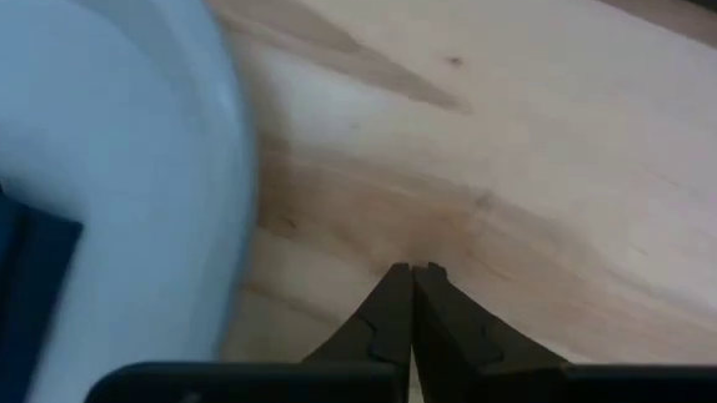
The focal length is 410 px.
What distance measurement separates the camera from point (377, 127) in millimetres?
95

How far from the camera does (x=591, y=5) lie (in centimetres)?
9.1

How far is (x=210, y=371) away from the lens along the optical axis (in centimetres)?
3.5

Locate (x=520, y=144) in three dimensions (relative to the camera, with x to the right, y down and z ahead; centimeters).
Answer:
(3.8, -1.3, 9.3)

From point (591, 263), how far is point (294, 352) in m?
0.077

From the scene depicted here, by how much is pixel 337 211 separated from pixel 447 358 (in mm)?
43

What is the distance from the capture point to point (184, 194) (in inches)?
4.03

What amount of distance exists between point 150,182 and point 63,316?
42 mm

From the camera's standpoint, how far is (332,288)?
0.323ft

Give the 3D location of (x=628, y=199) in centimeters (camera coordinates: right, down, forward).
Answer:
(6.4, -0.1, 9.3)

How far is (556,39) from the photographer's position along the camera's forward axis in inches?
3.56

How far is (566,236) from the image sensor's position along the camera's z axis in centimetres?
9.5

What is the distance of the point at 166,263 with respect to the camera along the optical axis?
0.104 metres

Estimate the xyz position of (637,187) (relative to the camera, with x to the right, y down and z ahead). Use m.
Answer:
(0.066, -0.003, 0.093)

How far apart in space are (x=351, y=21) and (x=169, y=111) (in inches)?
1.95

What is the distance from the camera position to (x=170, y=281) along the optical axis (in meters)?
0.104

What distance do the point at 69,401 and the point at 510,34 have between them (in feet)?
0.471
